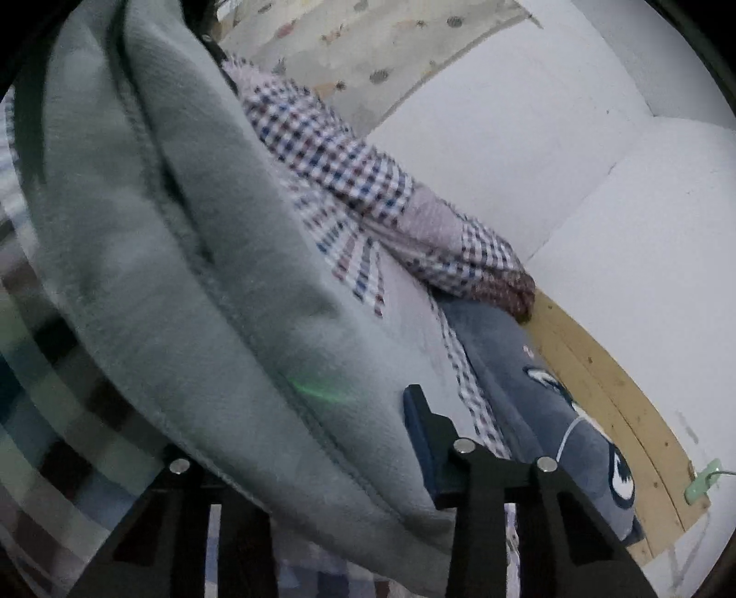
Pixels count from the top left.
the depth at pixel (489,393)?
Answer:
25.0in
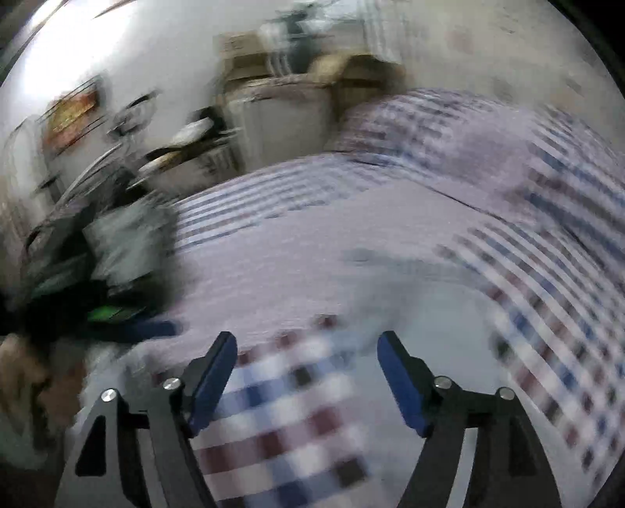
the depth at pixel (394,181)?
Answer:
18.7in
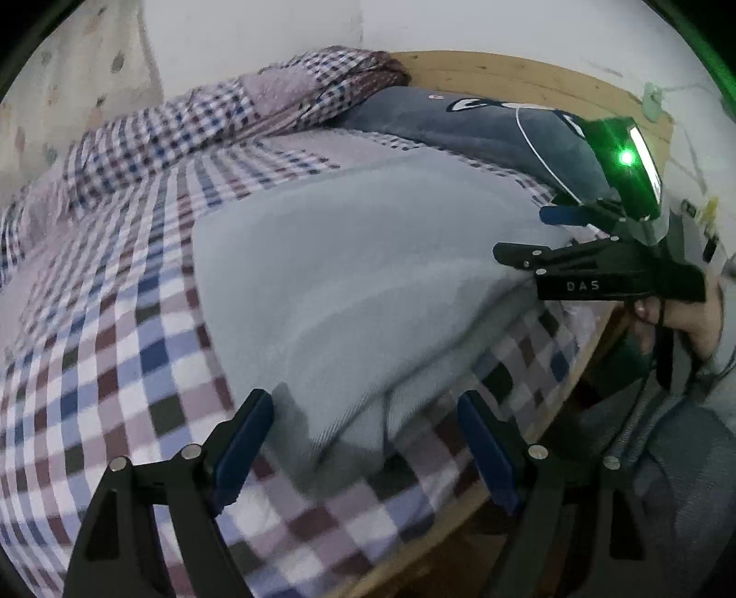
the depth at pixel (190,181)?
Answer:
18.8in
